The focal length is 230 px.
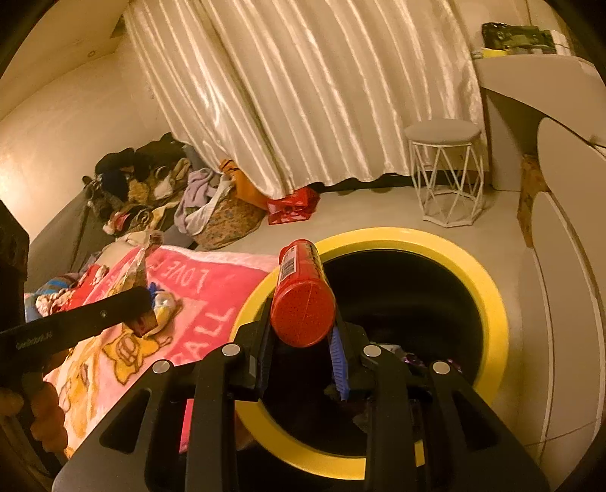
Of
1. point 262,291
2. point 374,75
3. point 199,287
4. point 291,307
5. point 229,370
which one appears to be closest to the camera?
point 229,370

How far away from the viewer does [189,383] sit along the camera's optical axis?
63 mm

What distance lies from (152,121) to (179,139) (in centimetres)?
59.6

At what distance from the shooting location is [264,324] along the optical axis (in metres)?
0.095

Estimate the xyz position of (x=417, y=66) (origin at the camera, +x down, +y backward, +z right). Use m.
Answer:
(-0.877, -0.750, 0.557)

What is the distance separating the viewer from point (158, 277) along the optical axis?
45.3 centimetres

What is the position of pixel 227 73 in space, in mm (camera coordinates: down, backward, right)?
(-1067, -1065, -453)

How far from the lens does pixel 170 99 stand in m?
1.403

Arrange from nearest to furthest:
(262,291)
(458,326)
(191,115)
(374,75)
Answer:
(458,326) < (262,291) < (374,75) < (191,115)

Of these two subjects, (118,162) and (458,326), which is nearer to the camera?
(458,326)

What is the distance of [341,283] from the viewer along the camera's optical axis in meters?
0.304

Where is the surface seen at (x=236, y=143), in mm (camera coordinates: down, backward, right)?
(-691, -1371, -430)

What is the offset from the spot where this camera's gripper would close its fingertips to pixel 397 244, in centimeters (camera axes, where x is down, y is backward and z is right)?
(-4.2, -13.1, 11.3)

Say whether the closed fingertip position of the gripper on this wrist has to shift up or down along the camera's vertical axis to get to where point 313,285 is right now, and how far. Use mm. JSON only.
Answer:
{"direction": "up", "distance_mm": 22}

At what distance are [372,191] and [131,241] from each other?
1732 millimetres

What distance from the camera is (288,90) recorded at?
3.601ft

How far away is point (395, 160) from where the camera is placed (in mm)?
1152

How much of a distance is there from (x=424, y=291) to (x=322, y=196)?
1.436m

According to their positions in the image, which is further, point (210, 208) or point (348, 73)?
point (210, 208)

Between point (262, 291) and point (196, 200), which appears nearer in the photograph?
point (262, 291)

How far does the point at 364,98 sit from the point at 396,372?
49.80 inches

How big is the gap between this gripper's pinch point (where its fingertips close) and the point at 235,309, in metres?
0.213

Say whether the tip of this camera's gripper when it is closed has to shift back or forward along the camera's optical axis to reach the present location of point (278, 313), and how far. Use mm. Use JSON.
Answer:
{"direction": "back", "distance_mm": 36}

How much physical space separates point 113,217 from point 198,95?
1113 millimetres

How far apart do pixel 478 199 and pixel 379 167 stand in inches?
23.45

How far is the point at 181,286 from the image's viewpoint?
1.359 feet

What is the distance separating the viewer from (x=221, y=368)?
67 mm
